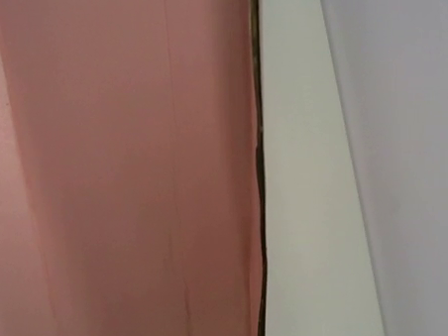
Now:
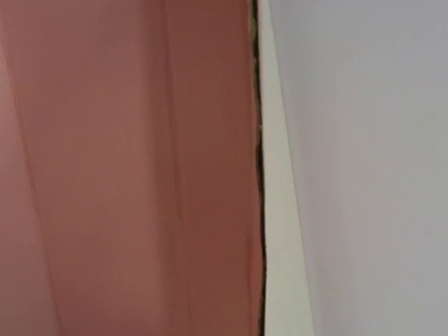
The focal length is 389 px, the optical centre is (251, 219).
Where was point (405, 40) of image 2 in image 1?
out of view
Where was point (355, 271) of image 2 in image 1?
[402, 110]
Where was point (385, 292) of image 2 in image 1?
[436, 130]
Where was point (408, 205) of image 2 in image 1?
out of view
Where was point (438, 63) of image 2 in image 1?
out of view
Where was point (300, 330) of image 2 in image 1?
[341, 178]
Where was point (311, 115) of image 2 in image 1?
out of view
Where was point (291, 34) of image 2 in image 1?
out of view
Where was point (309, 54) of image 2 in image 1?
out of view
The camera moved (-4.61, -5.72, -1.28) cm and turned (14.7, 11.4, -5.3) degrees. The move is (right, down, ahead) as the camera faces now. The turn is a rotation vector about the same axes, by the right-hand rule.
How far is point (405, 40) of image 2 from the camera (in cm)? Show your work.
In image 1: out of view, so can't triangulate
Depth ≈ 45.4 cm
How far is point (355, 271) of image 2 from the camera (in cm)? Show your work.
In image 1: (402, 110)
Lens distortion: small
With the camera's turn undone = (402, 110) rotated by (-14.7, -11.4, 5.3) degrees = (319, 225)
Shift in y = 225 − 271 = -46 px
Pixels from centre = 225 − 219 = 6 px
Depth = (focal length × move down − pixels from centre × move ahead) / shift = (389 × (-5.72) − 6 × (-1.28)) / (-46) = (-2225.08 − (-7.68)) / (-46) = -2217.4 / (-46) = 48.2 cm
